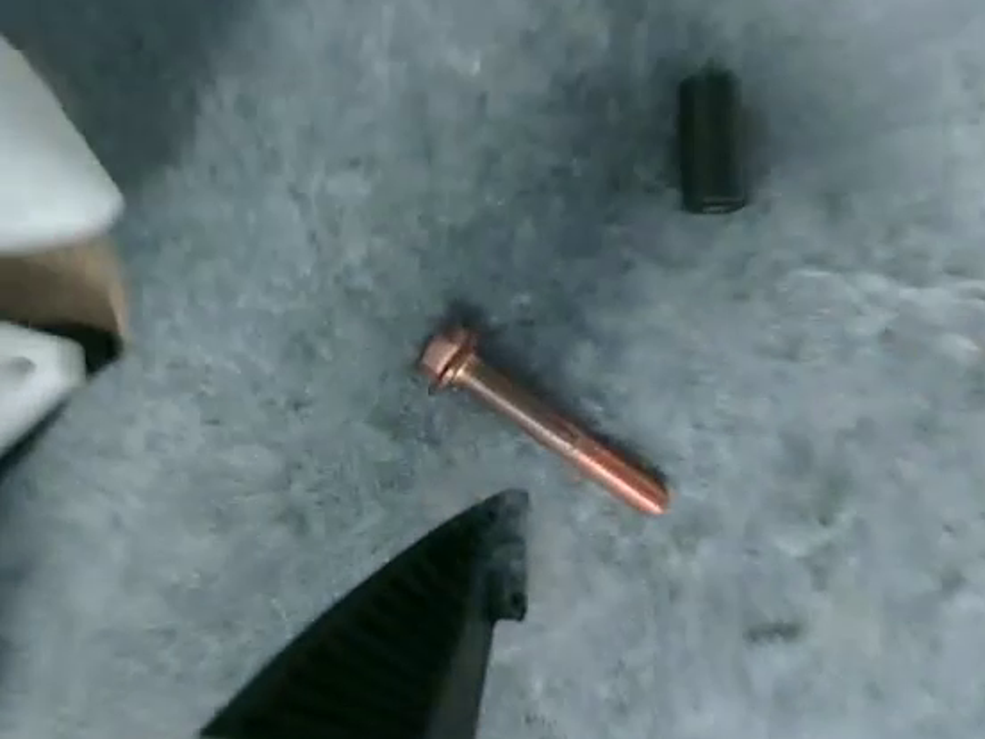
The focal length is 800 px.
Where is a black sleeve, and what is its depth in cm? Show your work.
Location: (709, 143)
Opposite edges: (703, 68), (714, 212)
Span in the image = sqrt((714 - 703)**2 + (212 - 68)**2) = 144 px
Actual span ~ 3.7 cm
Distance from the camera = focal length * actual span / span in the image = 800 * 3.7 / 144 = 20.6 cm
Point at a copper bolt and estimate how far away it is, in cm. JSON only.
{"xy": [541, 420], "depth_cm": 20.5}
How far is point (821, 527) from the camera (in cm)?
22.8
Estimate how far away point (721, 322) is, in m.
0.224
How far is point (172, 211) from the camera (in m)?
0.196
